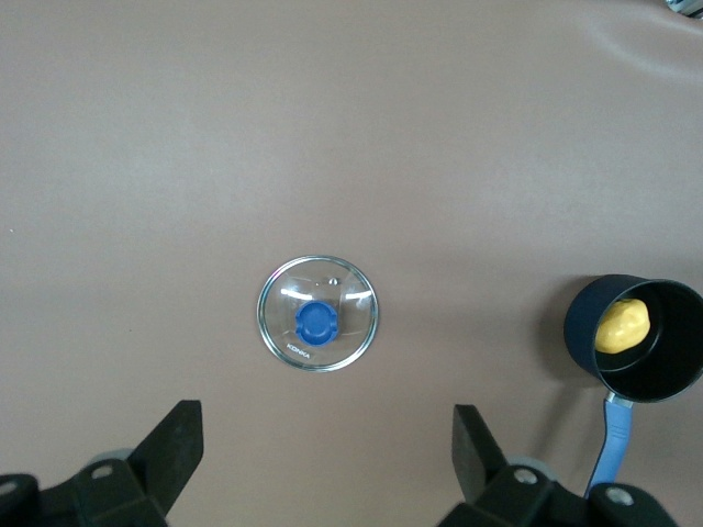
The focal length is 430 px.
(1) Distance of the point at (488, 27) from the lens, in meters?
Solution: The depth is 0.574 m.
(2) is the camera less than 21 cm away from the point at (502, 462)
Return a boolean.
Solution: true
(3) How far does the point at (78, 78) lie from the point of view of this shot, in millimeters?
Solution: Somewhere near 555 mm.
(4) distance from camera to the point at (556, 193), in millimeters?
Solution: 609 mm or so.
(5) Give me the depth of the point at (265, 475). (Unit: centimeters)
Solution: Somewhere near 64.3 cm.
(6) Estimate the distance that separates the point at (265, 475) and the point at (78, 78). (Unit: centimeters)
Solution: Approximately 61.6 cm.
